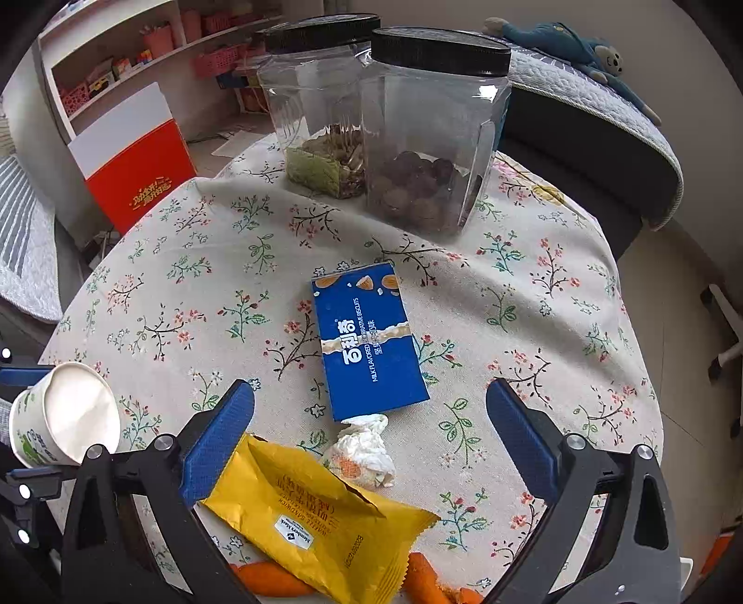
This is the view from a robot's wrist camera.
[request] Is the blue biscuit box at (370, 359) too wide for gripper fingers that max out at 3 centimetres? Return a boolean.
[reply] true
[request] Relative to where the blue biscuit box at (370, 359) is, is the yellow wrapper farther from the lens or closer to it?
[reply] closer
[request] In the image, to move the yellow wrapper to the blue biscuit box at (370, 359), is the direction down or up?
[reply] up
